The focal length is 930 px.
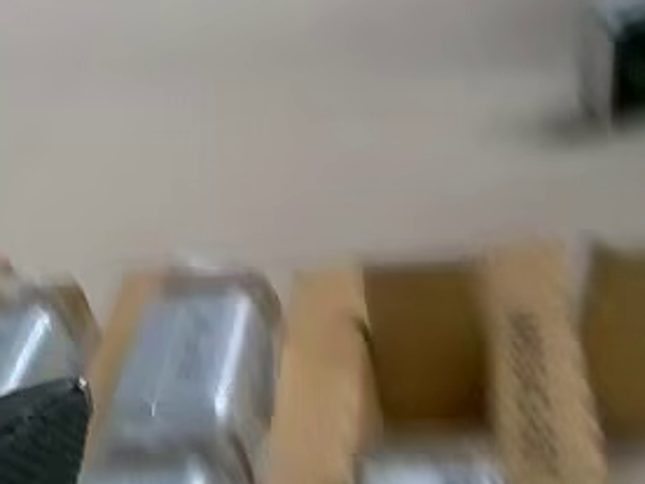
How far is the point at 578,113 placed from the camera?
31.9 centimetres

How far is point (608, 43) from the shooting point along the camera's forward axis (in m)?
0.291

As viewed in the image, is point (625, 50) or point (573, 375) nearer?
point (573, 375)

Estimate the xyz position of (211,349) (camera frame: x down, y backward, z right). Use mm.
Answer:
(21, -179, -22)

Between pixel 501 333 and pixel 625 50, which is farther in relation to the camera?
pixel 625 50

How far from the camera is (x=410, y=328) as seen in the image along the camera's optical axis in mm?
202

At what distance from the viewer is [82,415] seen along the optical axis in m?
0.100

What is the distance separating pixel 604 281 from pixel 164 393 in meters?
0.091

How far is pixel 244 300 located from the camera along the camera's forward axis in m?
0.190

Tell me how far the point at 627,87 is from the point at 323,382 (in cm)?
17.0

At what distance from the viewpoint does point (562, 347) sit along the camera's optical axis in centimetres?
17.9

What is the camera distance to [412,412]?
209 mm

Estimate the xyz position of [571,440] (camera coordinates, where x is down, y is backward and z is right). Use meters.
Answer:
(0.036, -0.162, 0.045)

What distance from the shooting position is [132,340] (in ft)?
0.628

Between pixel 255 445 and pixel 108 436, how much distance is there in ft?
0.089

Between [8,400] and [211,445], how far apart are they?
0.075 m

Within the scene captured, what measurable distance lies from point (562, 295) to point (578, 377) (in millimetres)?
21

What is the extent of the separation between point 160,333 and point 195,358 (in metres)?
0.013

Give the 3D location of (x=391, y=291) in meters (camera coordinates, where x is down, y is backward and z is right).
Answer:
(0.011, -0.199, 0.015)

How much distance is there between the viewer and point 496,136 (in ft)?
1.035
